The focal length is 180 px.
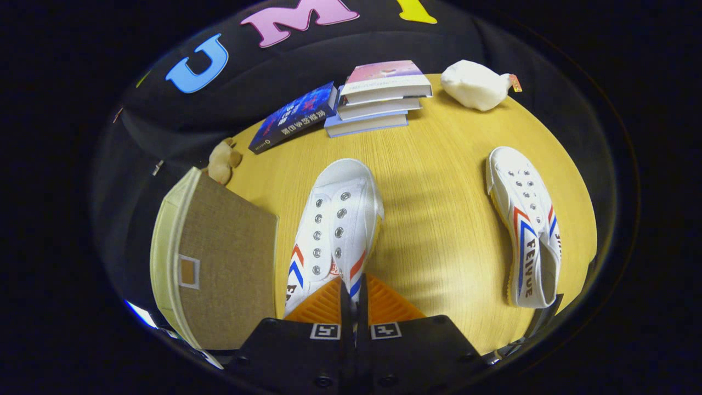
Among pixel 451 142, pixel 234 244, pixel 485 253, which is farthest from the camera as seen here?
pixel 451 142

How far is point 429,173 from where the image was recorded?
245 millimetres

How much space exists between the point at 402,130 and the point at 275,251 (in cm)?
33.5

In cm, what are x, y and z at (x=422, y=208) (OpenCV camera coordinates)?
(8.7, 0.6, 22.5)

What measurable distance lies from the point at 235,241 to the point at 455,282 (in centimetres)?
27.8

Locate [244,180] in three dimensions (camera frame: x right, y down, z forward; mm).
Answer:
(-284, -70, 398)

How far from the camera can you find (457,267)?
0.569 ft

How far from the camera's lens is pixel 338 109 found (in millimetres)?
295

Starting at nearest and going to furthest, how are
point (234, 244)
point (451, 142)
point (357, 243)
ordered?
point (357, 243)
point (234, 244)
point (451, 142)

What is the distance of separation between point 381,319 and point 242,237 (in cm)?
21.3

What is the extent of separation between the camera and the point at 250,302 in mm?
182

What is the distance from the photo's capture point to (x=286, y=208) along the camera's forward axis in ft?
1.00

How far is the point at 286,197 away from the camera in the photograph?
31.6cm

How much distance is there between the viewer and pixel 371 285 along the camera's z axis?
0.12 m

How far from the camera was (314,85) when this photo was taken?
52.1 cm

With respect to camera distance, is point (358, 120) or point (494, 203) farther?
point (358, 120)

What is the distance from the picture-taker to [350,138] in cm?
33.8

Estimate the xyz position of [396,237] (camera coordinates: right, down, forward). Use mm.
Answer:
(51, 48, 219)

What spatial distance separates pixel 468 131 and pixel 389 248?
0.901ft

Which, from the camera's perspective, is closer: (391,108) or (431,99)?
(391,108)

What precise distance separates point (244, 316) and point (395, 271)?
215 mm

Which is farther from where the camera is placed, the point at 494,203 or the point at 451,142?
the point at 451,142

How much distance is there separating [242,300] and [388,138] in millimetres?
378
